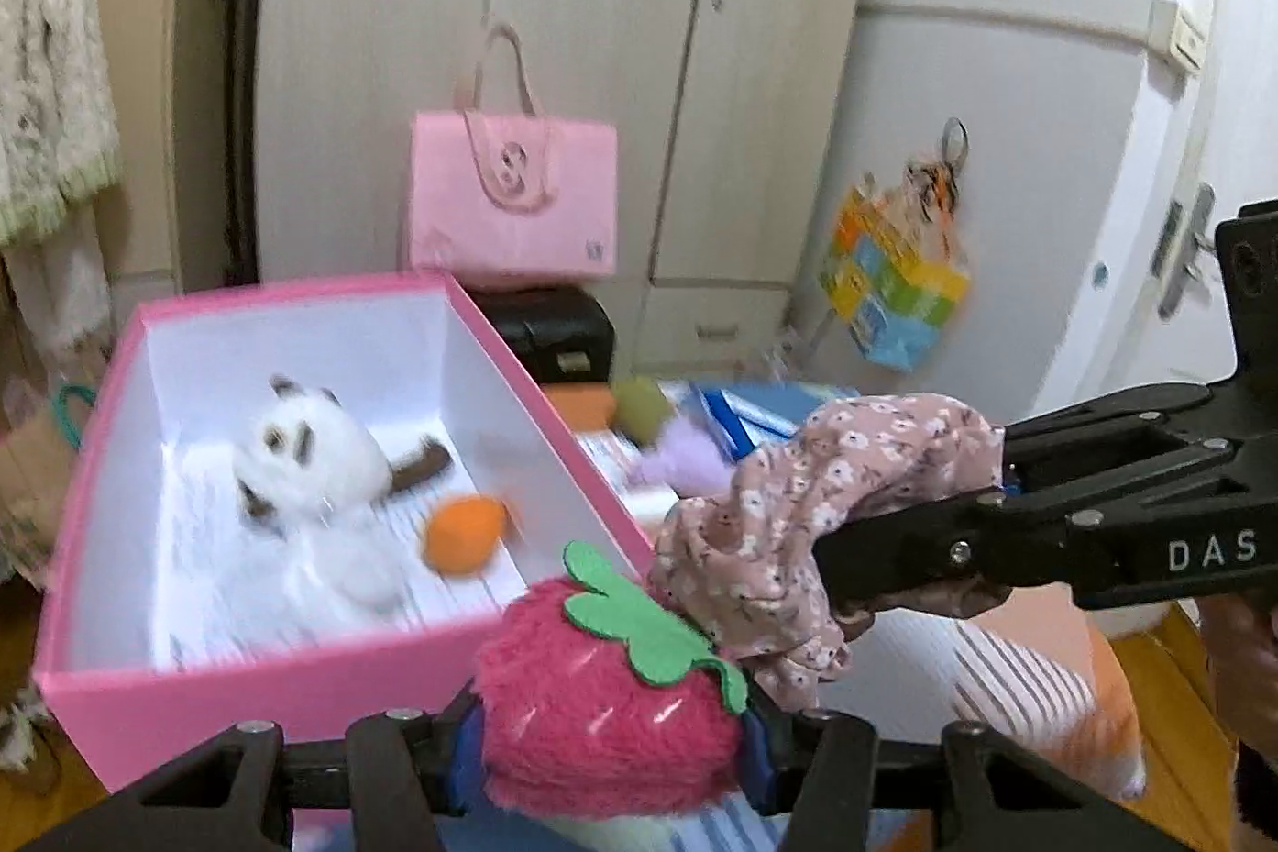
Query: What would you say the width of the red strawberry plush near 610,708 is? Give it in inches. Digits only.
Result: 2.1
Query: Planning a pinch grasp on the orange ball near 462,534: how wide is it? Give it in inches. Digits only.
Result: 1.5
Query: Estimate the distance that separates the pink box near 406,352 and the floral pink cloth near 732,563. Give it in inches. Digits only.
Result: 13.8
